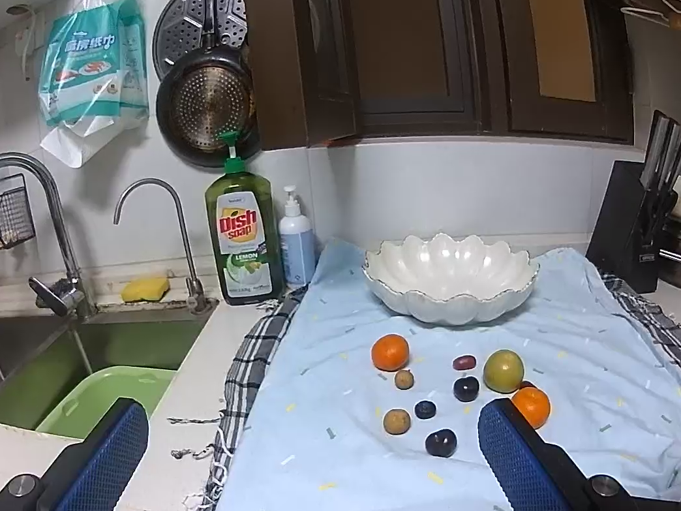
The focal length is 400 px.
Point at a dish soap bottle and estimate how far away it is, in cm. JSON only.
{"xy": [239, 206], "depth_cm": 62.6}
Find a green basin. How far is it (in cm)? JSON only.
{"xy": [98, 391], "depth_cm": 71.2}
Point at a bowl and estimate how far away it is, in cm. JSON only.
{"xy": [442, 280], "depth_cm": 68.1}
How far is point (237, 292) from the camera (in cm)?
68.5
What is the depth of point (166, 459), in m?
0.360
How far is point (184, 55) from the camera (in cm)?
61.5
